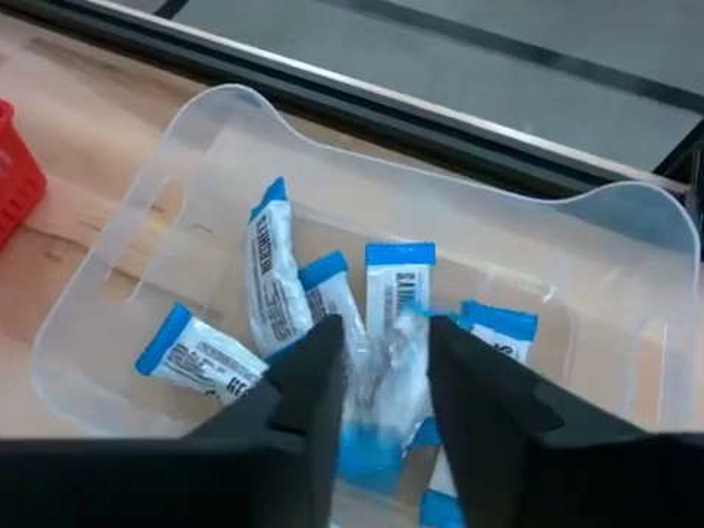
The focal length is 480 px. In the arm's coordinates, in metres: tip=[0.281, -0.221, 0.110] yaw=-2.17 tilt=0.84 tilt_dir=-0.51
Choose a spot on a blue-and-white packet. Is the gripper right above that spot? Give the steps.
Blue-and-white packet: pixel (386, 387)
Where the gripper would land: (399, 413)
Error right in the image ≈ -0.005 m
Error up in the image ≈ 0.010 m
Image right, in the arm's axes = (cos(yaw), sin(yaw)) = (cos(-2.17), sin(-2.17)) = (-0.564, -0.826)
Image up, in the arm's axes = (-sin(yaw), cos(yaw)) = (0.826, -0.564)
Move = error right × image right + error up × image up = -0.005 × (-0.564, -0.826) + 0.010 × (0.826, -0.564) = (0.011, -0.002) m
New position = tip + move = (0.281, -0.221) + (0.011, -0.002) = (0.292, -0.223) m
Distance to move = √(0.011² + (-0.002)²) = 0.011 m
Lined up (within 0.02 m)? 0.011 < 0.02, so yes
